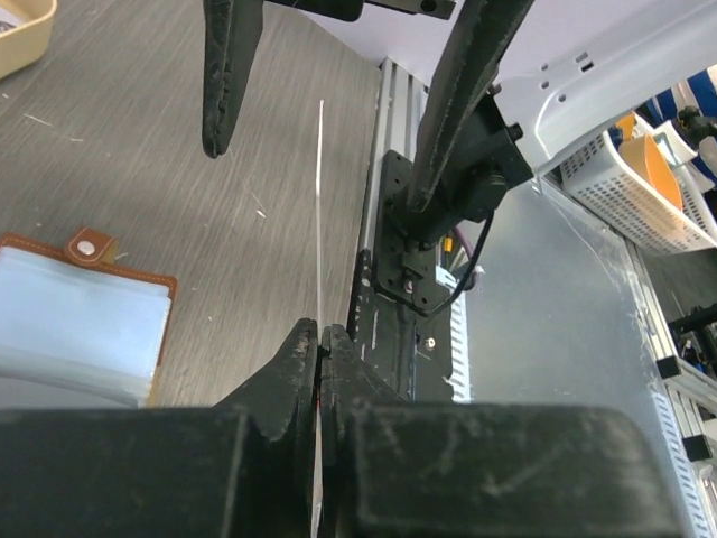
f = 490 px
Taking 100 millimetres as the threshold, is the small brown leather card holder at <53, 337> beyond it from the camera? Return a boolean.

true

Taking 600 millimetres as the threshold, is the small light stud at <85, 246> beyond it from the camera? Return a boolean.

false

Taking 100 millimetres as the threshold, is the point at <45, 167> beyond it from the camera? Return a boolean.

true

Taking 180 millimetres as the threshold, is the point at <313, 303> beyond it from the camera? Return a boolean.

true

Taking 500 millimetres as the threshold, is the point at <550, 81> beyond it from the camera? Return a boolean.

false

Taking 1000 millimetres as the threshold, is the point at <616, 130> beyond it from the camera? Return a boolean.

false

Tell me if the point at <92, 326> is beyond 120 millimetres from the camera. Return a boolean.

true

